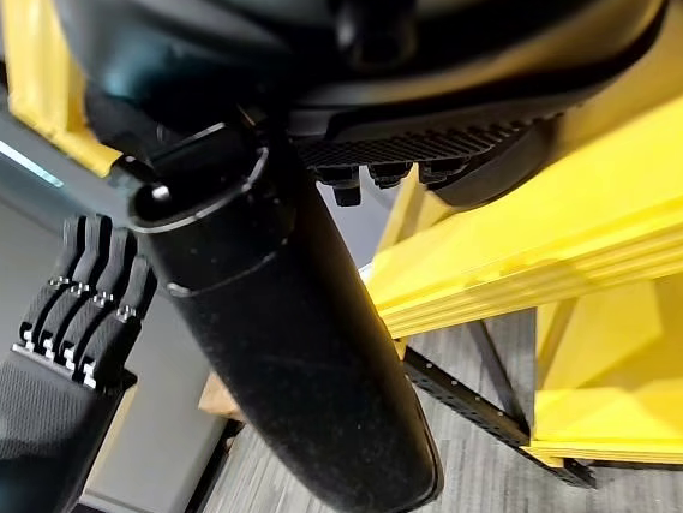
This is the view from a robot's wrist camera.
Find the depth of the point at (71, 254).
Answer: 25.4 centimetres.
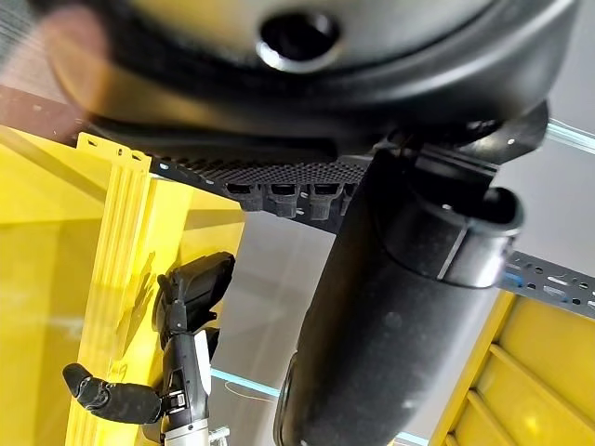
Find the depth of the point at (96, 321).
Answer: 36.1 centimetres.
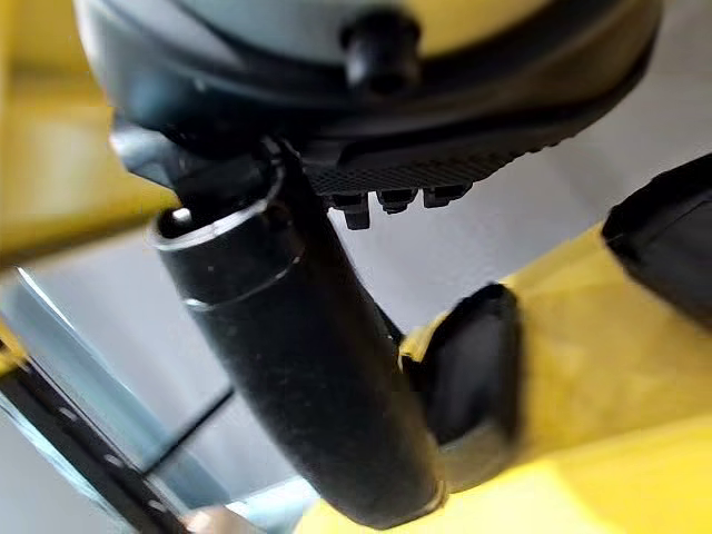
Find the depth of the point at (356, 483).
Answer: 7.1 centimetres.
